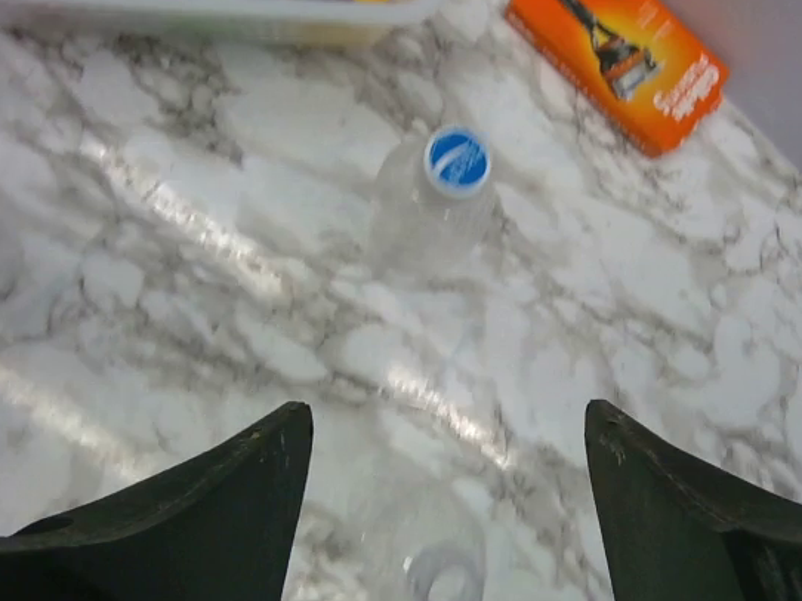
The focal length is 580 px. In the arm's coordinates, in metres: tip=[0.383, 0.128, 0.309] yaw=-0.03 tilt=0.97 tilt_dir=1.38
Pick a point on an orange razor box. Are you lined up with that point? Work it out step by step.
Orange razor box: pixel (605, 30)
Spot straight below the gripper: (370, 392)
Error right in the picture ~ 0.187 m
Error up in the picture ~ 0.293 m
Picture right, in the arm's axes = (cos(yaw), sin(yaw)) = (cos(-0.03), sin(-0.03)) = (1.000, -0.030)
Picture up, in the arm's axes = (-sin(yaw), cos(yaw)) = (0.030, 1.000)
Move = error right * picture right + error up * picture up = 0.187 * (1.000, -0.030) + 0.293 * (0.030, 1.000) = (0.196, 0.287) m
Goal = tip + move = (0.383, 0.128) + (0.196, 0.287) = (0.579, 0.415) m
Length of the move = sqrt(0.196**2 + 0.287**2) = 0.348 m
Lined up (within 0.02 m)? 0.348 >= 0.02, so no
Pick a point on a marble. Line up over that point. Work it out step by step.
Marble: pixel (185, 289)
Spot straight below the gripper: (370, 392)
Error right in the picture ~ -0.130 m
Error up in the picture ~ 0.074 m
Picture right, in the arm's axes = (cos(yaw), sin(yaw)) = (cos(-0.03), sin(-0.03)) = (1.000, -0.030)
Picture up, in the arm's axes = (-sin(yaw), cos(yaw)) = (0.030, 1.000)
Move = error right * picture right + error up * picture up = -0.130 * (1.000, -0.030) + 0.074 * (0.030, 1.000) = (-0.128, 0.078) m
Goal = tip + move = (0.383, 0.128) + (-0.128, 0.078) = (0.255, 0.206) m
Length of the move = sqrt((-0.128)**2 + 0.078**2) = 0.150 m
Lined up to begin with (within 0.02 m)? 0.150 >= 0.02, so no
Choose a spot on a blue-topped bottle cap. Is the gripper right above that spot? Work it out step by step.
Blue-topped bottle cap: pixel (457, 162)
Spot straight below the gripper: (370, 392)
Error right in the picture ~ 0.021 m
Error up in the picture ~ 0.098 m
Picture right, in the arm's axes = (cos(yaw), sin(yaw)) = (cos(-0.03), sin(-0.03)) = (1.000, -0.030)
Picture up, in the arm's axes = (-sin(yaw), cos(yaw)) = (0.030, 1.000)
Move = error right * picture right + error up * picture up = 0.021 * (1.000, -0.030) + 0.098 * (0.030, 1.000) = (0.024, 0.097) m
Goal = tip + move = (0.383, 0.128) + (0.024, 0.097) = (0.407, 0.225) m
Length of the move = sqrt(0.024**2 + 0.097**2) = 0.100 m
Lined up (within 0.02 m)? 0.100 >= 0.02, so no
